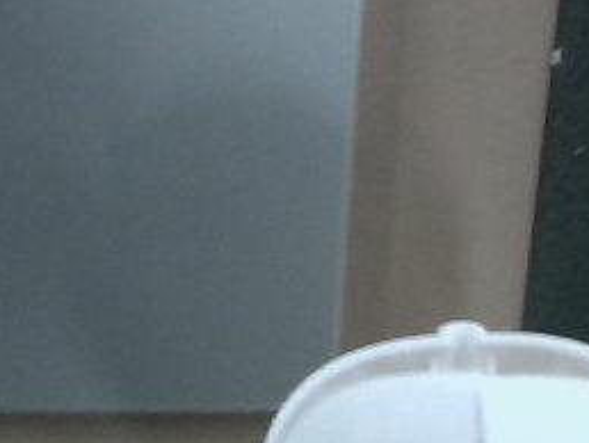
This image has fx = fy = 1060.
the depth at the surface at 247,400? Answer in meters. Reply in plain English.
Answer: Looking through the camera, the surface at 247,400 is about 0.204 m away.
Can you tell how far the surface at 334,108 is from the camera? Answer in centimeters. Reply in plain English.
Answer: The depth of the surface at 334,108 is 19.8 cm.
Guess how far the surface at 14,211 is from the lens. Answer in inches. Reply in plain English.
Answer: In this image, the depth of the surface at 14,211 is roughly 7.6 in.
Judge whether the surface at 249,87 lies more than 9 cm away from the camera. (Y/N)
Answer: Y
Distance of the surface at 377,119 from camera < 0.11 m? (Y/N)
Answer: N
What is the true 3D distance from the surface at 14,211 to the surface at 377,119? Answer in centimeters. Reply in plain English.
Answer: The surface at 14,211 and the surface at 377,119 sit about 6.9 cm from each other.
